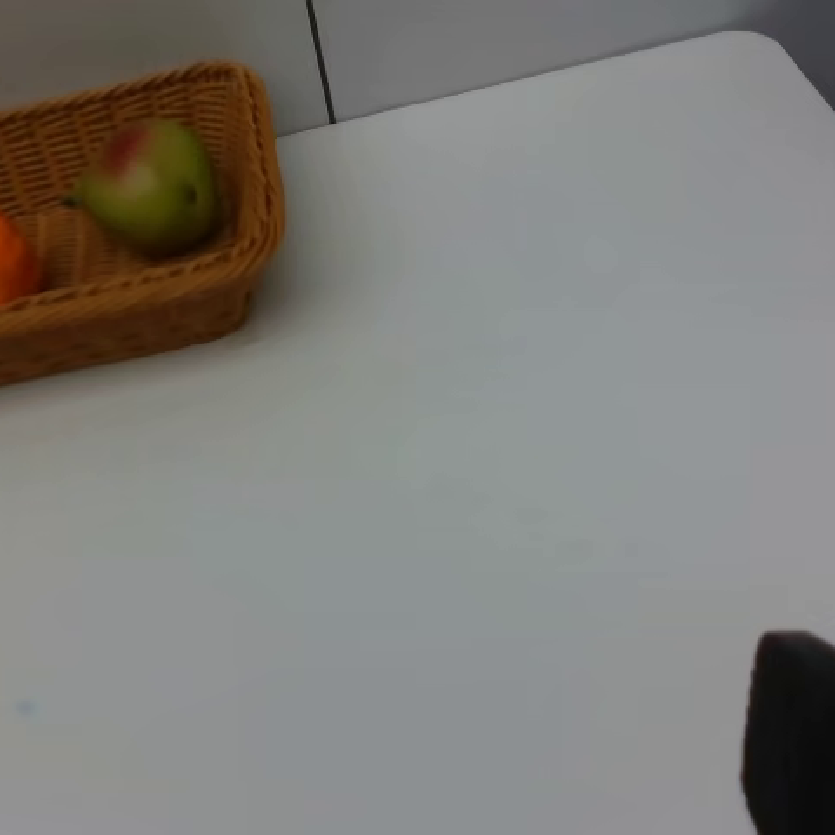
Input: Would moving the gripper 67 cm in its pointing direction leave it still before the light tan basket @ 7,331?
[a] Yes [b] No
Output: b
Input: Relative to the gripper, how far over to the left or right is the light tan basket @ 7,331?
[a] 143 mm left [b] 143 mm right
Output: a
